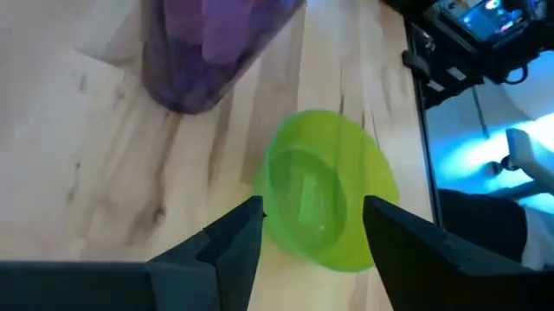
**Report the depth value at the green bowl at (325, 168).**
25.9 centimetres.

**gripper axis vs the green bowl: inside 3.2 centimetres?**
No.

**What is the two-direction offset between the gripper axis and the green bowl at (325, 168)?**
3.2 centimetres to the right, then 4.1 centimetres down.

